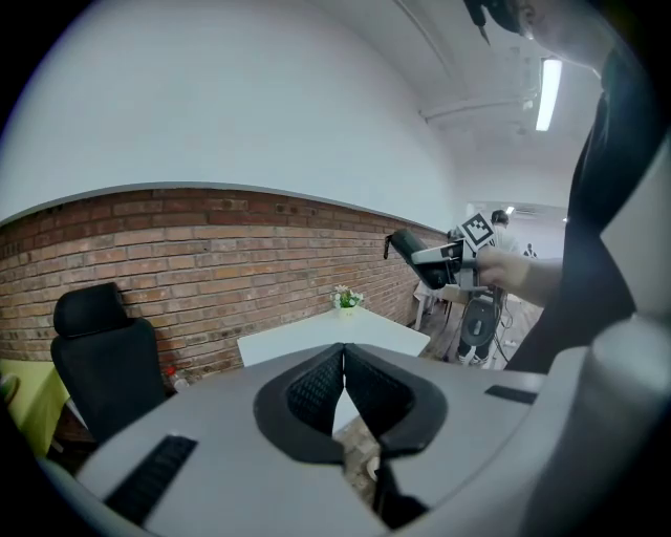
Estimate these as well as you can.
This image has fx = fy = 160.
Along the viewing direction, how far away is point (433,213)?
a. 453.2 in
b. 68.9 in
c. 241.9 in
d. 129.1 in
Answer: b
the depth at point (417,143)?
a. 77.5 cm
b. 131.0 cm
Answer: b
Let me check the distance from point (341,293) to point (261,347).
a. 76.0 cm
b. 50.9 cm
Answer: b
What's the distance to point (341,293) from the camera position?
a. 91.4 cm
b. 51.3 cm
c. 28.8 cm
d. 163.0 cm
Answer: a
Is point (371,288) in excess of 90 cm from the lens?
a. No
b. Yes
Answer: b
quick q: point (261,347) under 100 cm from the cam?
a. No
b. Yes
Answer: b
